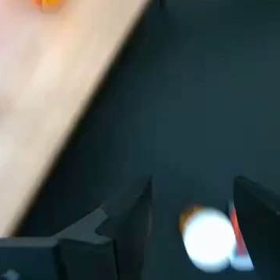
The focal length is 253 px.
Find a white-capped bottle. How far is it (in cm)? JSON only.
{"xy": [209, 236], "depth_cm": 21.7}
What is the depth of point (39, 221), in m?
0.264
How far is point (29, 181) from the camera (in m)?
0.230
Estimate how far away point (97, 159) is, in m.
0.278
